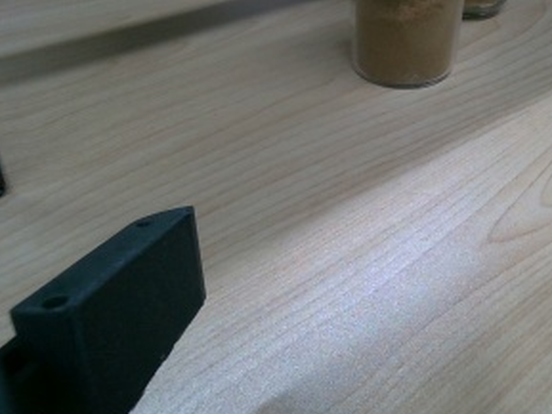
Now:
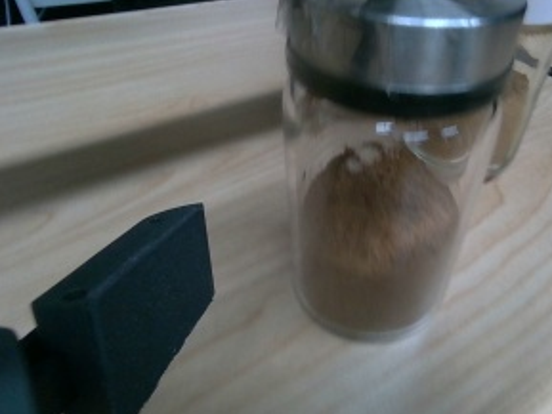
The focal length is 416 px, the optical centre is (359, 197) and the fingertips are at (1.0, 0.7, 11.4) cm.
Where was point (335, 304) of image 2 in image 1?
[380, 53]
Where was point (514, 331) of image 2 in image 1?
[500, 84]
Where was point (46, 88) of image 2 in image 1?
out of view
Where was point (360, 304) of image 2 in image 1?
[396, 47]
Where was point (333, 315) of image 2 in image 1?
[379, 67]
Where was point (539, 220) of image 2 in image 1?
[526, 36]
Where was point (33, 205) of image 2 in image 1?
[172, 39]
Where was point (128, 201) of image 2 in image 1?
[233, 35]
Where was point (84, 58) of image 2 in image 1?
out of view
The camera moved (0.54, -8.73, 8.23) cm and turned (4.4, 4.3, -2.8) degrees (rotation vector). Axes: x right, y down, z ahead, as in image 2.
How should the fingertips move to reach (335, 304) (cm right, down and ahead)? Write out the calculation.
Match in image 1: (380, 53)
Lens distortion: small
Corrected for the turn = (380, 53) rotated by (-4.4, -4.3, 2.8) degrees = (355, 89)
Disparity in y = 89 - 304 = -215 px
Pixels from centre = 89 - 197 = -108 px
Depth = (focal length · move down - pixels from centre · move ahead) / disparity = (416 · (-8.73) - (-108) · 8.23) / (-215) = (-3631.68 - (-888.84)) / (-215) = -2742.84 / (-215) = 12.8 cm
Right of the camera = (x - centre x) · depth / focal length = (335 - 359) · 12.8 / 416 = -0.7 cm
Down from the camera = (y - centre y) · depth / focal length = (304 - 197) · 12.8 / 416 = 3.3 cm
From the fingertips = (right, down, depth) - fingertips = (-0.7, 3.3, 12.8) - (1.0, 0.7, 11.4) = (-1.7, 2.6, 1.4) cm
Would closing now pinch that exact spot? no
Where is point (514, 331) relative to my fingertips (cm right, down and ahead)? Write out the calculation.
Match in image 1: (500, 84)
Lens distortion: small
Corrected for the turn = (500, 84) rotated by (-4.4, -4.3, 2.8) degrees = (468, 126)
Disparity in y = 126 - 331 = -205 px
Pixels from centre = 126 - 197 = -71 px
Depth = (focal length · move down - pixels from centre · move ahead) / disparity = (416 · (-8.73) - (-71) · 8.23) / (-205) = (-3631.68 - (-584.33)) / (-205) = -3047.35 / (-205) = 14.9 cm
Right of the camera = (x - centre x) · depth / focal length = (514 - 359) · 14.9 / 416 = 5.6 cm
Down from the camera = (y - centre y) · depth / focal length = (331 - 197) · 14.9 / 416 = 4.8 cm
From the fingertips = (right, down, depth) - fingertips = (5.6, 4.8, 14.9) - (1.0, 0.7, 11.4) = (4.6, 4.1, 3.5) cm
Would closing now pinch that exact spot? no
